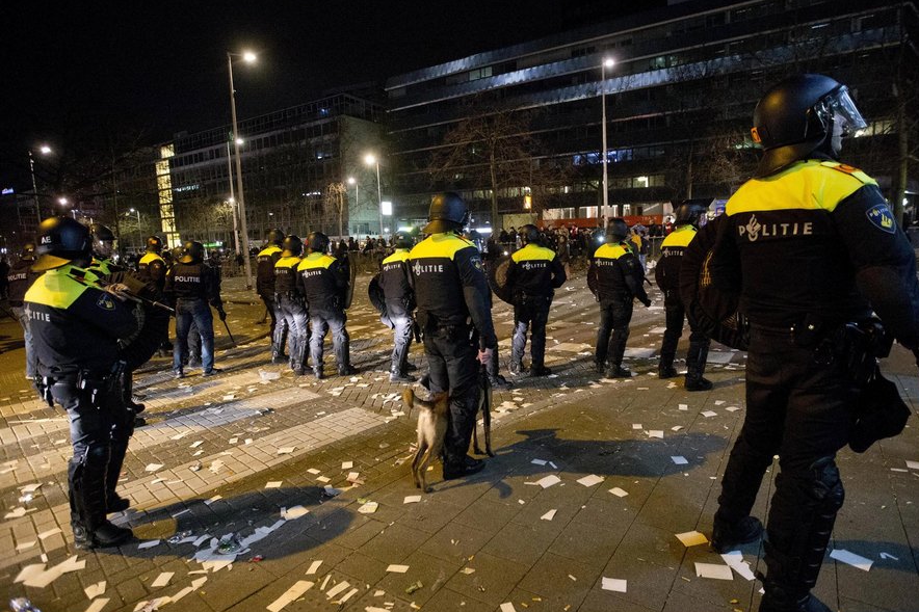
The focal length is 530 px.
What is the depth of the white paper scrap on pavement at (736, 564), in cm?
309.6
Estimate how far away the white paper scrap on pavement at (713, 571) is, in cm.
304.3
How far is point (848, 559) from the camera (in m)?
3.086
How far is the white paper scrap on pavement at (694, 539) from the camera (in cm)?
336.3
